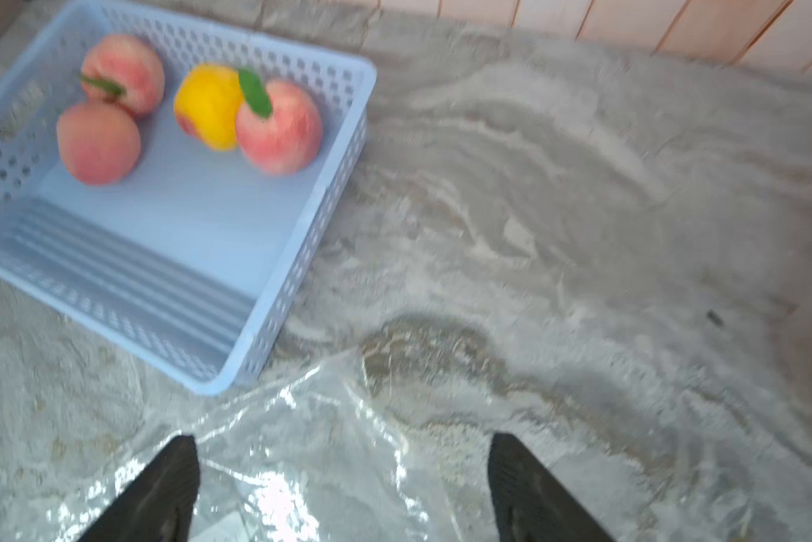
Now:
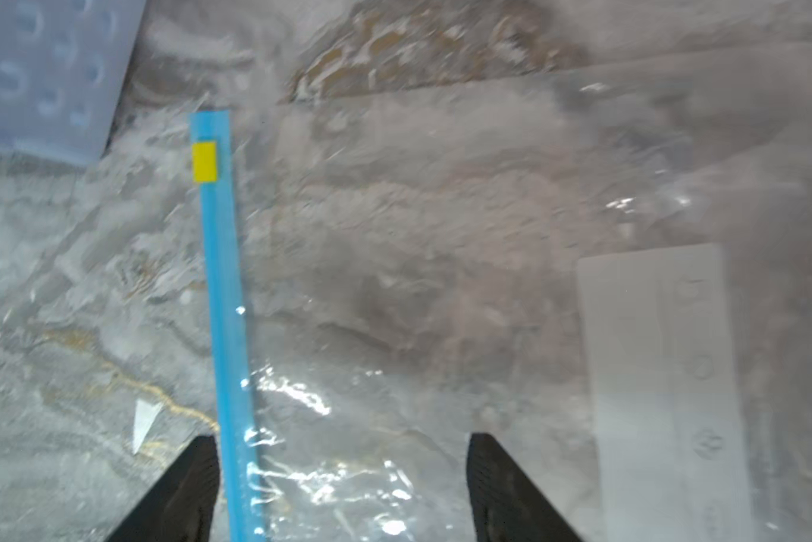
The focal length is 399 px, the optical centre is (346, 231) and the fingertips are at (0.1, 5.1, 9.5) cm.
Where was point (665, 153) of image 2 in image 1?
[551, 429]
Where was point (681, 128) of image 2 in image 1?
[560, 415]
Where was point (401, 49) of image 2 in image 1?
[406, 347]
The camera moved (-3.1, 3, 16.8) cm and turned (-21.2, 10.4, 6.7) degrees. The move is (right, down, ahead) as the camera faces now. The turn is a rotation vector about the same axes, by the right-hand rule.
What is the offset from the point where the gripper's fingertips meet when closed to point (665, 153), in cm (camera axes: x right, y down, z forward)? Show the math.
In image 1: (551, 429)
Lens distortion: small
Without the rotation = (551, 429) rotated by (21.2, -10.4, -6.7) degrees = (463, 243)
Shift in x = 463 - 665 = -202 px
Pixels from centre = 463 - 346 = 117 px
Depth = (focal length × move right - pixels from centre × move ahead) / shift = (399 × (-3.1) - 117 × 16.8) / (-202) = (-1236.9 - 1965.6) / (-202) = -3202.5 / (-202) = 15.9 cm
Right of the camera ≈ 12.8 cm
Down from the camera ≈ -2.9 cm
From the fingertips = (right, down, depth) - fingertips = (12.8, -2.9, 15.9) - (0.1, 5.1, 9.5) = (12.7, -8.0, 6.4) cm
Between the fingers? no
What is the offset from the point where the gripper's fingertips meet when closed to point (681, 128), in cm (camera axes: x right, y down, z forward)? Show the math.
In image 1: (560, 415)
Lens distortion: small
Without the rotation = (560, 415) rotated by (21.2, -10.4, -6.7) degrees = (470, 231)
Shift in x = 470 - 681 = -211 px
Pixels from centre = 470 - 346 = 124 px
Depth = (focal length × move right - pixels from centre × move ahead) / shift = (399 × (-3.1) - 124 × 16.8) / (-211) = (-1236.9 - 2083.2) / (-211) = -3320.1 / (-211) = 15.7 cm
Right of the camera ≈ 13.2 cm
Down from the camera ≈ -3.8 cm
From the fingertips = (right, down, depth) - fingertips = (13.2, -3.8, 15.7) - (0.1, 5.1, 9.5) = (13.1, -8.9, 6.2) cm
Between the fingers? no
